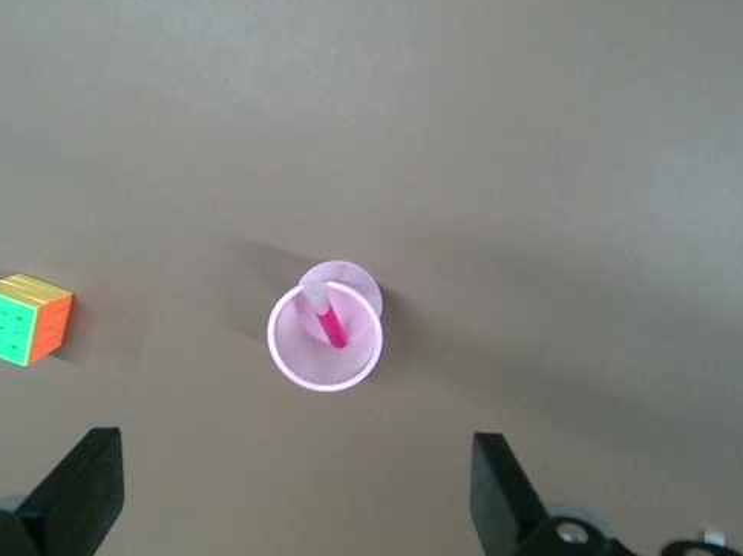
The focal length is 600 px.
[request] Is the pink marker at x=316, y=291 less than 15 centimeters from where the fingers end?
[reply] No
